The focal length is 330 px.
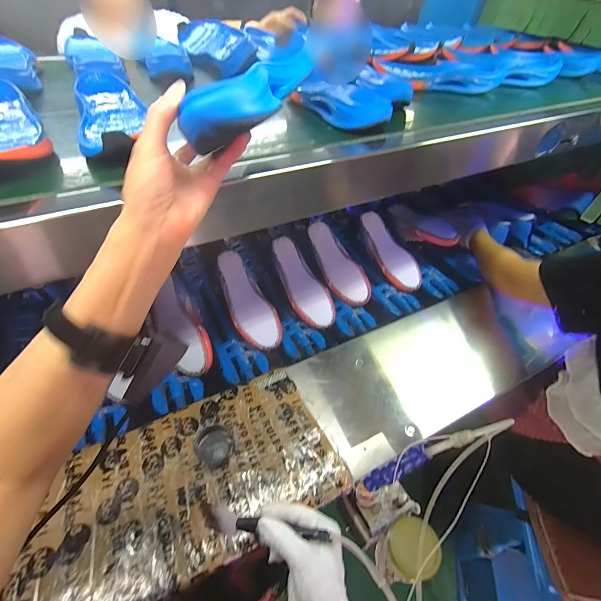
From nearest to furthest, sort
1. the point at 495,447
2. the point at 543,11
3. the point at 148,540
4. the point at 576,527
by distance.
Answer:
the point at 148,540 → the point at 576,527 → the point at 495,447 → the point at 543,11

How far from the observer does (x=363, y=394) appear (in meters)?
0.62

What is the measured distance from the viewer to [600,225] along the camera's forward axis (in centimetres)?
106.9

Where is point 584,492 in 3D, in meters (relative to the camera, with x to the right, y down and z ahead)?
(0.548, 0.370, 0.633)

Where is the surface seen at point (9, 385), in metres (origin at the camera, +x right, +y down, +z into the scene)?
(-0.224, 0.065, 0.253)

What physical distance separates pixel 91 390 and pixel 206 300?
544mm

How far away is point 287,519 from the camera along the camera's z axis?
39.4cm

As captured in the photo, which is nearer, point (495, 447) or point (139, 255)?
point (139, 255)

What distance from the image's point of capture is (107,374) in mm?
284

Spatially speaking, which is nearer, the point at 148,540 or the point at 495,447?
the point at 148,540

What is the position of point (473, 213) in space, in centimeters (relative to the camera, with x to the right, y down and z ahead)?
(52.0, -26.1, 98.7)

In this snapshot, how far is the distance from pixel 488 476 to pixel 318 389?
1.928 feet

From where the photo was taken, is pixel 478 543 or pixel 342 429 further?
pixel 478 543

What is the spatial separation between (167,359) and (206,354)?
14.45 inches

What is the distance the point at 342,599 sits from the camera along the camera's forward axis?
34.8 cm

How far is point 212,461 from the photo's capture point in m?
0.52

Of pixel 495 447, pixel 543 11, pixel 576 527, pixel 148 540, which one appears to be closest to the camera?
pixel 148 540

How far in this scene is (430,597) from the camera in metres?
0.96

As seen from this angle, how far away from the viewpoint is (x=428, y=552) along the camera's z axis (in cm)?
46.9

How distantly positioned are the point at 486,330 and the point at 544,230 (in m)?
0.61

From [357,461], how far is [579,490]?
48.3 centimetres

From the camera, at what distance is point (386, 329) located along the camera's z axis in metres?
0.73

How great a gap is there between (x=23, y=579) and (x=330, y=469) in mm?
425
